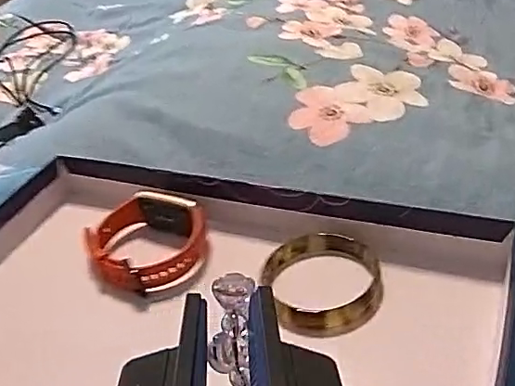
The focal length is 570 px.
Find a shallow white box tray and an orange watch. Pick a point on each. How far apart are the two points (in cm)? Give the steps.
Shallow white box tray: at (46, 341), depth ≈ 28.1 cm
Orange watch: at (160, 212), depth ≈ 33.2 cm
Difference across the image ≈ 8.6 cm
Depth difference = 33.2 - 28.1 = 5.1 cm
Total distance = √(difference across the image² + depth difference²) = √(8.6² + 5.1²) = 10.0 cm
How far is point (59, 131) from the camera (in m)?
0.622
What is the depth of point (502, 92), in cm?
57.2
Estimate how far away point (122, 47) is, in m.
0.938
